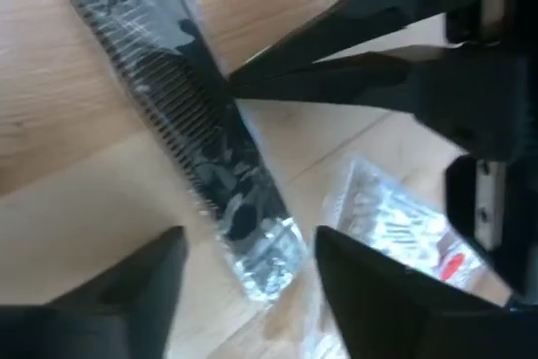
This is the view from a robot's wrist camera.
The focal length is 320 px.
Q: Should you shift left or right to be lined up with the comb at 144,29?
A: Left
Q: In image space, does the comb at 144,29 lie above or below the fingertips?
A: Above
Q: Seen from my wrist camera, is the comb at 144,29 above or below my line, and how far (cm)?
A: 6.5 cm up
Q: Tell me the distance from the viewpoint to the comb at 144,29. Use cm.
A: 9.5 cm
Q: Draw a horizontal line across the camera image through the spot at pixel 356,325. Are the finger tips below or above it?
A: Above
